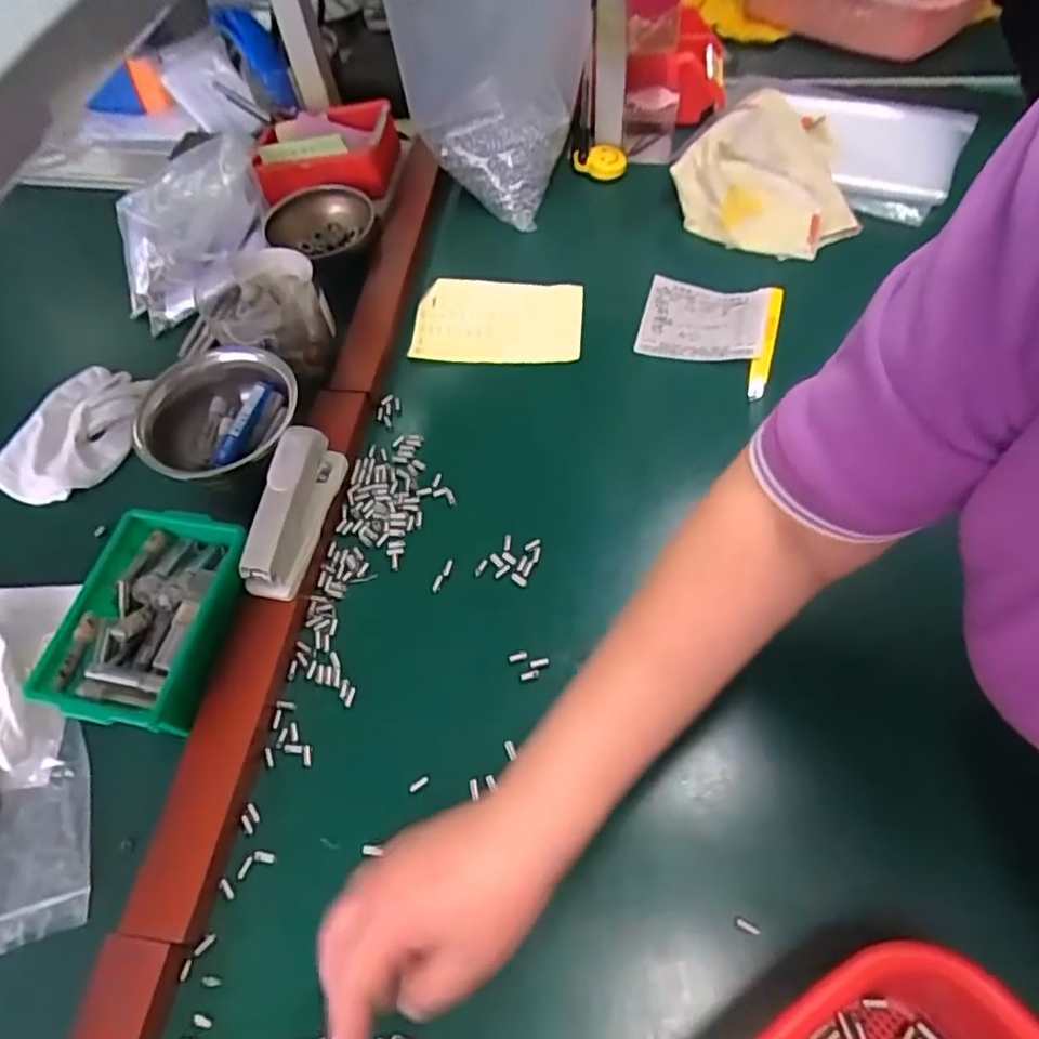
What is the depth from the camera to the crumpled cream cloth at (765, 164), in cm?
66.7
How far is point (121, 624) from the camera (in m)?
0.456
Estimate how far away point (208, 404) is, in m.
0.511
